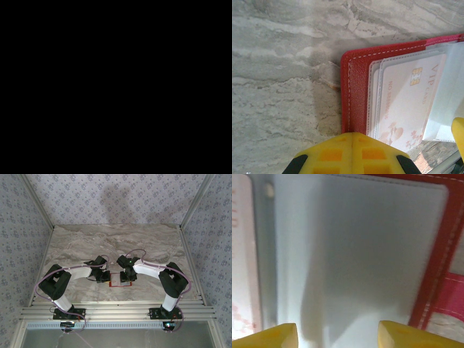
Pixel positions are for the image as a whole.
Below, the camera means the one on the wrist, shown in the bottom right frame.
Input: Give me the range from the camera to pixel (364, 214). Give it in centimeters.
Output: 8.8 cm
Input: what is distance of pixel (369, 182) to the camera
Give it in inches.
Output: 3.2 in
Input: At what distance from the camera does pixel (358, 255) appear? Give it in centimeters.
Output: 9.6 cm
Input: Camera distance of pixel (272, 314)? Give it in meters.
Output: 0.108 m
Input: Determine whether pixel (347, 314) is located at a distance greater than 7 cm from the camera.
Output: Yes
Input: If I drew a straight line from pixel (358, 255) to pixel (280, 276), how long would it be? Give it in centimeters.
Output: 3.8 cm
